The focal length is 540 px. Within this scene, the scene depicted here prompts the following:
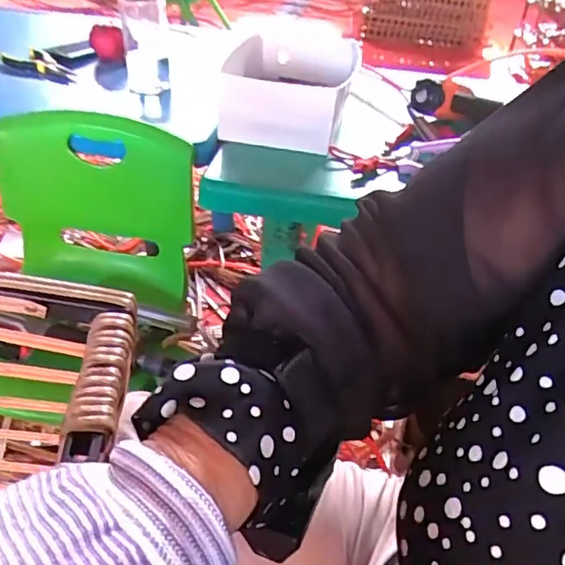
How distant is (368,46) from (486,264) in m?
2.430

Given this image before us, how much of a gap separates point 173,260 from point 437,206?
63.5 centimetres

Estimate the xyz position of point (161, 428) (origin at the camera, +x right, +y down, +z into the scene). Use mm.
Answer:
(-50, 61, 224)

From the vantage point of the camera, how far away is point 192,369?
0.740 feet

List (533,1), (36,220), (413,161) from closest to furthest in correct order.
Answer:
(413,161) → (36,220) → (533,1)

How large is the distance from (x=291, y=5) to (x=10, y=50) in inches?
63.13

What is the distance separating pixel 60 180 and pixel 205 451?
27.51 inches

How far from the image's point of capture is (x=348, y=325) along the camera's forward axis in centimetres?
26.1

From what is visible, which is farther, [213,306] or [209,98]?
[213,306]

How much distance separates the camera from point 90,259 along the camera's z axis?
86.0cm

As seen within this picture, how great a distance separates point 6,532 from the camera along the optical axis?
0.164 meters

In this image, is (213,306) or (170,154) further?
(213,306)

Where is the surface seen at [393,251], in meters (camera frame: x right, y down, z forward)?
(0.057, -0.016, 0.276)

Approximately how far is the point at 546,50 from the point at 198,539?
2582 mm

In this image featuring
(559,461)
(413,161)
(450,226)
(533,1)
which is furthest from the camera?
(533,1)

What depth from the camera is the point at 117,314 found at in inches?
11.76

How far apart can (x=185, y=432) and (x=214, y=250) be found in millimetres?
1188

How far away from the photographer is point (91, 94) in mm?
907

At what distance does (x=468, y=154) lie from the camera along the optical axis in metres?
0.254

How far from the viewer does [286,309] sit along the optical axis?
0.839 ft

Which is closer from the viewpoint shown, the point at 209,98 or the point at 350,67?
the point at 209,98

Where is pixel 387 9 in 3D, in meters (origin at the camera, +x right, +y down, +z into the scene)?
(0.497, -1.289, 2.563)

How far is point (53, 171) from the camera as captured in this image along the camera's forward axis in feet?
2.597
